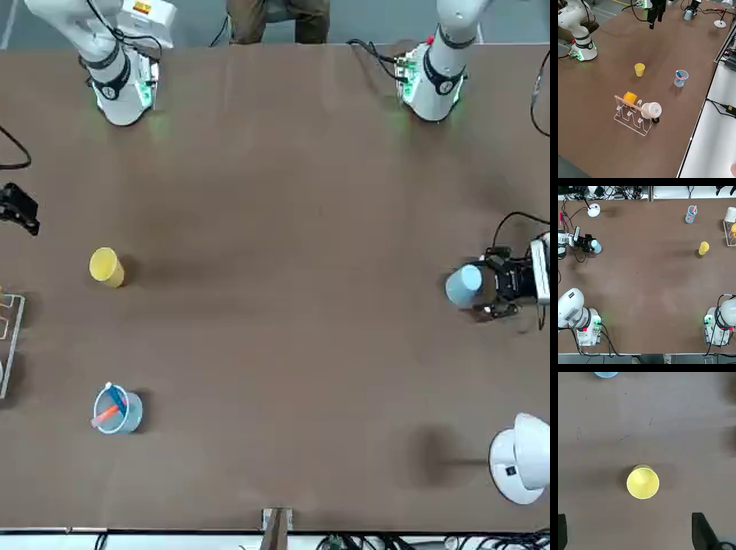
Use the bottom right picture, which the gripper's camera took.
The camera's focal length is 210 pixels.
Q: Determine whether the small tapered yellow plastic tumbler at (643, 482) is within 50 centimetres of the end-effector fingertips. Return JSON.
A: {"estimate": true}
